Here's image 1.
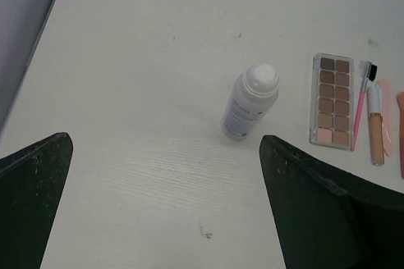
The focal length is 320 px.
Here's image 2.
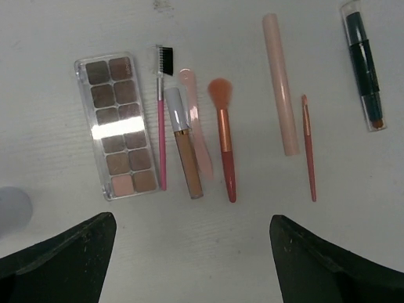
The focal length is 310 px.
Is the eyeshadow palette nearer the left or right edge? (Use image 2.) left
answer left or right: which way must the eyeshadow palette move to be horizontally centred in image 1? left
